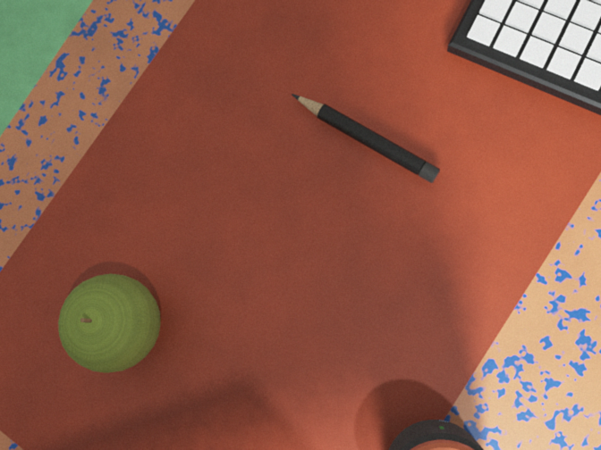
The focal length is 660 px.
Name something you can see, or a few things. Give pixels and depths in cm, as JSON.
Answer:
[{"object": "marker", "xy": [371, 139], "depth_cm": 44.6}]

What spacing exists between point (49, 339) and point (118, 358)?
0.279 ft

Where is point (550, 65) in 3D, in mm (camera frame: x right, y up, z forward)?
(164, 105, 432)

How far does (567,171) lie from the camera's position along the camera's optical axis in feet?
1.425

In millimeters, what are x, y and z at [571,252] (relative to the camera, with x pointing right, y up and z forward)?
(176, -18, 426)

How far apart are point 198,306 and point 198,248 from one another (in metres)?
0.040

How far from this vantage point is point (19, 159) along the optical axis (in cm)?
49.5

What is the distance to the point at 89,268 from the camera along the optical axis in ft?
1.540

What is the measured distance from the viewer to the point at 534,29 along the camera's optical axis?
43.8cm

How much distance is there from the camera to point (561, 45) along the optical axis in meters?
0.435

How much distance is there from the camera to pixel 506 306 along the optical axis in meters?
0.424

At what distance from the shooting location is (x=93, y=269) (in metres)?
0.469

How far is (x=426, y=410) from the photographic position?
41.9cm

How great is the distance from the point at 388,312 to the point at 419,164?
100 mm

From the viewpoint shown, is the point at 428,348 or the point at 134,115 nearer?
the point at 428,348
